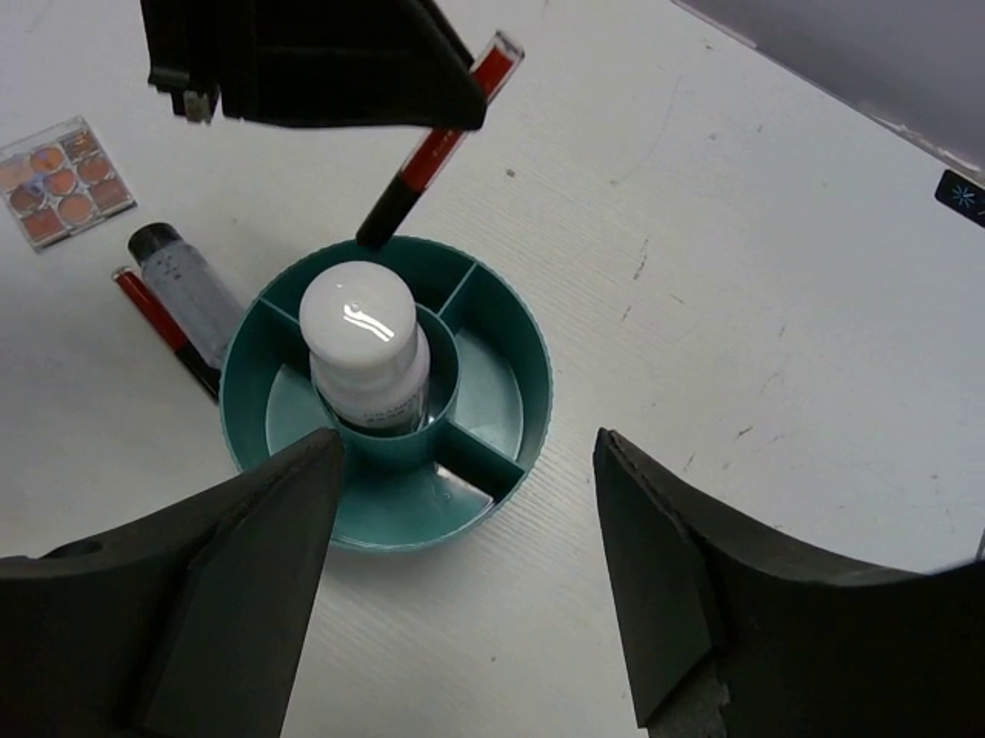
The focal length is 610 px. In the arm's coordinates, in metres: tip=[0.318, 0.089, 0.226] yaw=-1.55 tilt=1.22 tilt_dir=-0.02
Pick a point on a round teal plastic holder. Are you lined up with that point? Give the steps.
Round teal plastic holder: pixel (425, 485)
Spot straight below the gripper: (442, 522)
Error right in the image ≈ -0.011 m
Error up in the image ≈ 0.019 m
Image right, in the arm's axes = (cos(yaw), sin(yaw)) = (cos(-1.55), sin(-1.55)) = (0.021, -1.000)
Image up, in the arm's axes = (-sin(yaw), cos(yaw)) = (1.000, 0.021)
Move = error right × image right + error up × image up = -0.011 × (0.021, -1.000) + 0.019 × (1.000, 0.021) = (0.019, 0.011) m
Goal = tip + move = (0.318, 0.089) + (0.019, 0.011) = (0.337, 0.100) m
Length of the move = √(0.019² + 0.011²) = 0.022 m
Lined up (within 0.02 m)? 0.022 ≥ 0.02, so no
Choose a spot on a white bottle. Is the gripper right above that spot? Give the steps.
White bottle: pixel (363, 337)
Spot straight below the gripper: (442, 522)
Error right in the image ≈ -0.030 m
Error up in the image ≈ 0.038 m
Image right, in the arm's axes = (cos(yaw), sin(yaw)) = (cos(-1.55), sin(-1.55)) = (0.021, -1.000)
Image up, in the arm's axes = (-sin(yaw), cos(yaw)) = (1.000, 0.021)
Move = error right × image right + error up × image up = -0.030 × (0.021, -1.000) + 0.038 × (1.000, 0.021) = (0.037, 0.031) m
Goal = tip + move = (0.318, 0.089) + (0.037, 0.031) = (0.355, 0.120) m
Length of the move = √(0.037² + 0.031²) = 0.048 m
Lined up (within 0.02 m)? 0.048 ≥ 0.02, so no
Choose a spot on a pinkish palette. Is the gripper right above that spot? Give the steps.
Pinkish palette: pixel (63, 188)
Spot straight below the gripper: (442, 522)
Error right in the image ≈ -0.246 m
Error up in the image ≈ 0.202 m
Image right, in the arm's axes = (cos(yaw), sin(yaw)) = (cos(-1.55), sin(-1.55)) = (0.021, -1.000)
Image up, in the arm's axes = (-sin(yaw), cos(yaw)) = (1.000, 0.021)
Move = error right × image right + error up × image up = -0.246 × (0.021, -1.000) + 0.202 × (1.000, 0.021) = (0.197, 0.250) m
Goal = tip + move = (0.318, 0.089) + (0.197, 0.250) = (0.515, 0.339) m
Length of the move = √(0.197² + 0.250²) = 0.318 m
Lined up (within 0.02 m)? 0.318 ≥ 0.02, so no
